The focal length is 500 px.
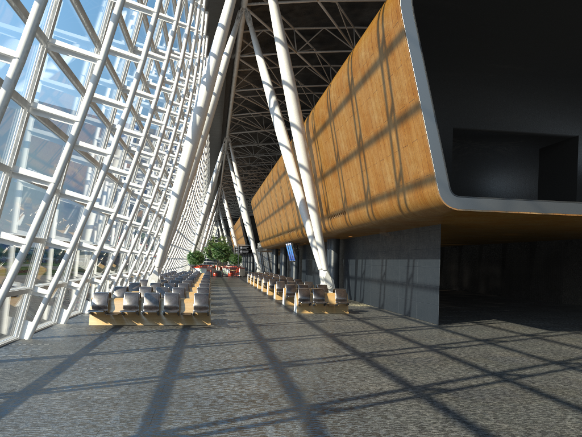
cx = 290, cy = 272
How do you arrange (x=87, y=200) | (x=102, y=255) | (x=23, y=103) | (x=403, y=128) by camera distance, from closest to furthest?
(x=23, y=103)
(x=87, y=200)
(x=403, y=128)
(x=102, y=255)

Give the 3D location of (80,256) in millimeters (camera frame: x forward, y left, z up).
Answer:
(14591, 6115, 484)

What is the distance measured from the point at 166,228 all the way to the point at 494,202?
45.1 ft

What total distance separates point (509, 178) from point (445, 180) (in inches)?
417

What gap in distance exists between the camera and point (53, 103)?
374 inches

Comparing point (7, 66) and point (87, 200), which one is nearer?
point (7, 66)

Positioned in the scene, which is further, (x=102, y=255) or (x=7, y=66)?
(x=102, y=255)

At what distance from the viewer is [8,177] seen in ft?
27.3

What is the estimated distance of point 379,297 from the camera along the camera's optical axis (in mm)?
20396

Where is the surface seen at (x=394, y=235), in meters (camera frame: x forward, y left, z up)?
(18.86, -3.88, 1.42)

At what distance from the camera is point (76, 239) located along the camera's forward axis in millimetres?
11075

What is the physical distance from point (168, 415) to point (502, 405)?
4.26m

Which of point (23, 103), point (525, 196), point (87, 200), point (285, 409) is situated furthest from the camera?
point (525, 196)

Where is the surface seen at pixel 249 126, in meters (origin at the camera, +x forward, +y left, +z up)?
(57.33, 4.78, 16.73)

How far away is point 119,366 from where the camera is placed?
841cm

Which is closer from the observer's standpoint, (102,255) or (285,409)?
(285,409)

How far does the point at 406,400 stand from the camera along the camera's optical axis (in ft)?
22.0

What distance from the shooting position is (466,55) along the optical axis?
51.2 feet

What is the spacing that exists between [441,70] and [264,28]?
64.0 feet

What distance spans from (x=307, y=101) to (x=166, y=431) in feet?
158

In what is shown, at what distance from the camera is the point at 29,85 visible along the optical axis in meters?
8.33

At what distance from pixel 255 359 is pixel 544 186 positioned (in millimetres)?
15994

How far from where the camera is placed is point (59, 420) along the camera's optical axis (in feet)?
18.4
